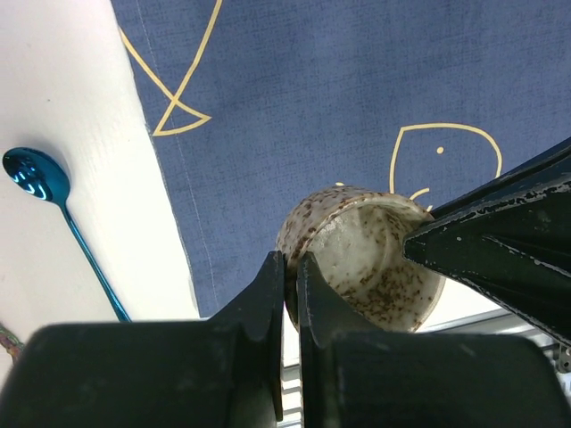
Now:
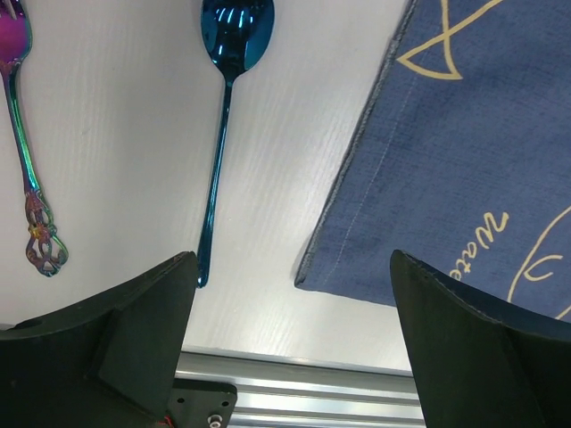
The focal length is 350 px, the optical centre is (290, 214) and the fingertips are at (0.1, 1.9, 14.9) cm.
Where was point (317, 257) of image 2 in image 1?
[197, 290]
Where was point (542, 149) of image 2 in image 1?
[325, 122]
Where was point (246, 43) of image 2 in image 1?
[46, 183]
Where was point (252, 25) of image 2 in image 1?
[37, 172]
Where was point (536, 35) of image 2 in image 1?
[248, 55]
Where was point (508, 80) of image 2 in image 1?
[245, 99]
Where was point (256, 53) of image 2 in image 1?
[60, 183]
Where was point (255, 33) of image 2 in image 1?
[45, 174]
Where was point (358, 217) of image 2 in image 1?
[208, 248]
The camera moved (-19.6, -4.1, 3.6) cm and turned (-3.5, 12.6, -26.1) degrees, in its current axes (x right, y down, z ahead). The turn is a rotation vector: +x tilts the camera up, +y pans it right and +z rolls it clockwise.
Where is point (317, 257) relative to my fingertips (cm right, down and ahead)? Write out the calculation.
Match in image 1: (197, 290)
Lens distortion: small
Without the rotation = (197, 290) rotated by (3.5, -12.6, 26.1) degrees = (89, 204)
Shift in x = 89 − 317 = -228 px
Pixels from centre = 89 − 290 = -201 px
Depth = (focal length × move right − pixels from centre × move ahead) ÷ shift = (350 × (-19.6) − (-201) × 3.6) ÷ (-228) = (-6860 − (-723.6)) ÷ (-228) = -6136.4 ÷ (-228) = 26.9 cm
Right of the camera = (x − centre x) × depth ÷ focal length = (317 − 290) × 26.9 ÷ 350 = 2.1 cm
Down from the camera = (y − centre y) × depth ÷ focal length = (257 − 214) × 26.9 ÷ 350 = 3.3 cm
Offset = (right, down, depth) − fingertips = (2.1, 3.3, 26.9) − (0.1, 1.9, 14.9) = (2.0, 1.4, 12.0) cm
Between the fingers? no
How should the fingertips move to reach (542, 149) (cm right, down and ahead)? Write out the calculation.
Match in image 1: (325, 122)
Lens distortion: small
Without the rotation = (325, 122) rotated by (3.5, -12.6, 26.1) degrees = (292, 108)
Shift in x = 292 − 542 = -250 px
Pixels from centre = 292 − 290 = 2 px
Depth = (focal length × move right − pixels from centre × move ahead) ÷ shift = (350 × (-19.6) − 2 × 3.6) ÷ (-250) = (-6860 − 7.2) ÷ (-250) = -6867.2 ÷ (-250) = 27.5 cm
Right of the camera ≈ 20.2 cm
Down from the camera ≈ -5.2 cm
Offset = (right, down, depth) − fingertips = (20.2, -5.2, 27.5) − (0.1, 1.9, 14.9) = (20.1, -7.1, 12.6) cm
Between the fingers? no
